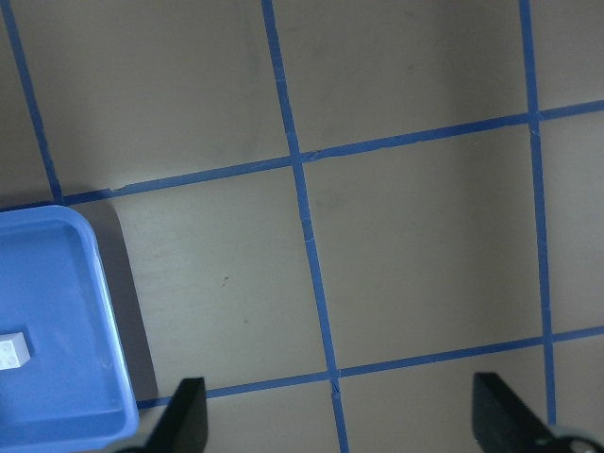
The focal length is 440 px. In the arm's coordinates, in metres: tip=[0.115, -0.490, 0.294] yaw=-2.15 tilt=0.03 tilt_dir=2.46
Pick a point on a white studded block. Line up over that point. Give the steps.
White studded block: at (13, 348)
Where the gripper would land: (316, 242)
Gap right in the picture ≈ -0.320 m
Gap up in the picture ≈ -0.102 m
Picture right, in the arm's axes = (cos(yaw), sin(yaw)) = (cos(-2.15), sin(-2.15)) = (-0.547, -0.837)
Picture up, in the arm's axes = (-sin(yaw), cos(yaw)) = (0.837, -0.547)
Move = gap right × picture right + gap up × picture up = -0.320 × (-0.547, -0.837) + (-0.102) × (0.837, -0.547) = (0.090, 0.324) m
New position = tip + move = (0.115, -0.490) + (0.090, 0.324) = (0.205, -0.166) m
Length of the move = √(0.090² + 0.324²) = 0.336 m
Lined up before moving (within 0.02 m)? 0.336 ≥ 0.02, so no
